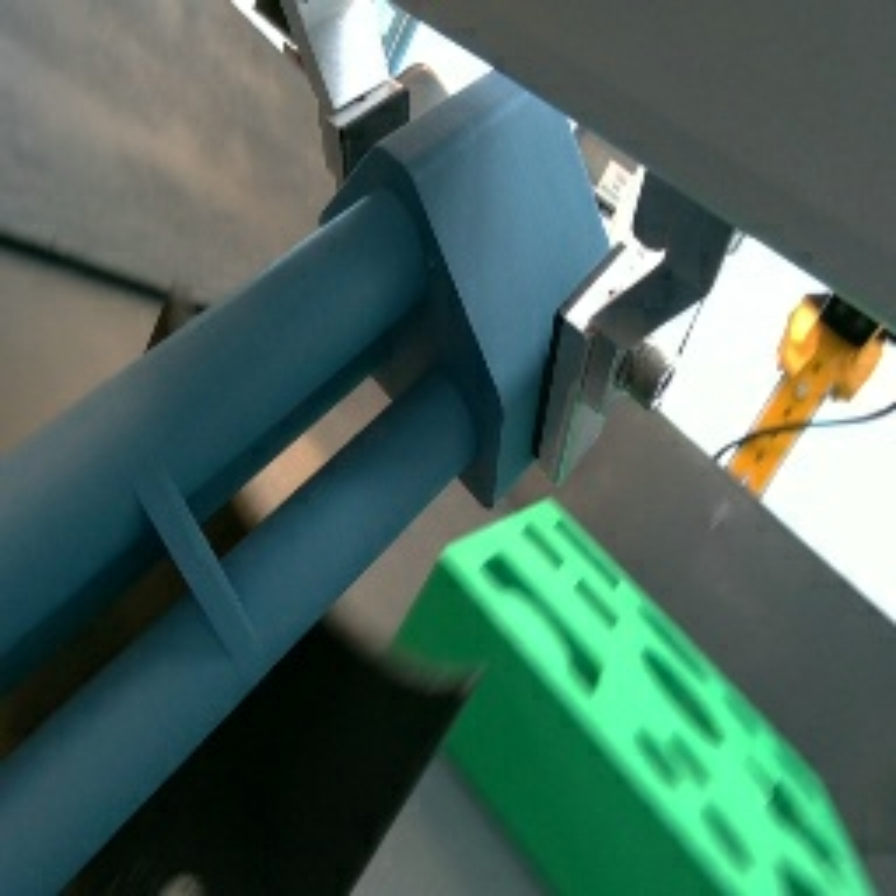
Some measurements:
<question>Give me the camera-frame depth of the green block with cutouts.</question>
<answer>20.0 centimetres.</answer>
